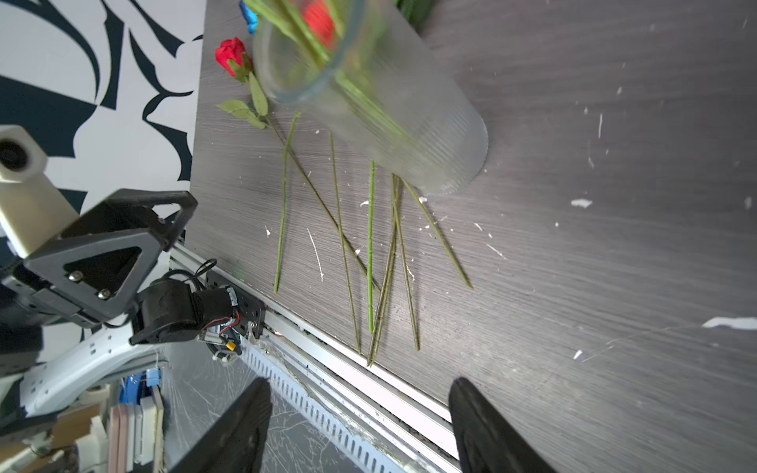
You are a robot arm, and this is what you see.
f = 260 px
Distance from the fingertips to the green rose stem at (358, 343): 26.1 cm.
